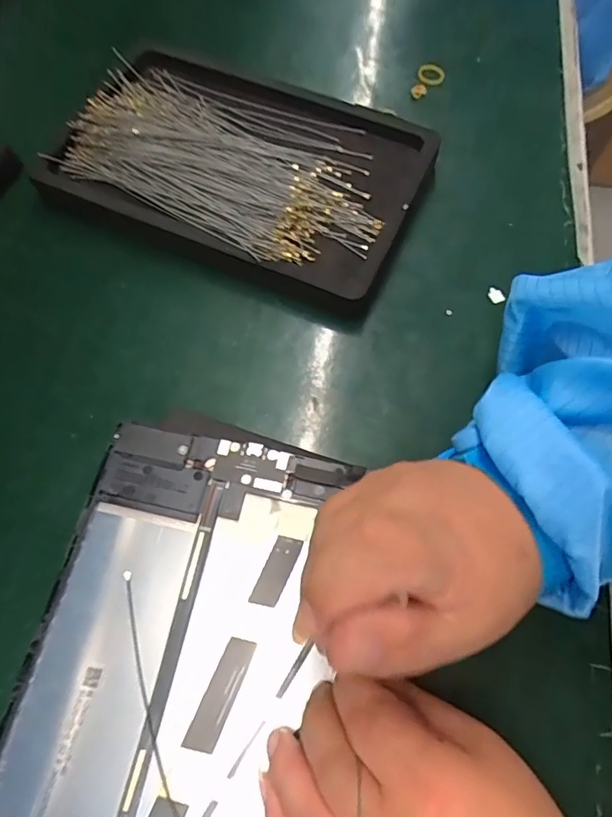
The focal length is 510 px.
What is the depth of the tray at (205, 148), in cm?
35.6
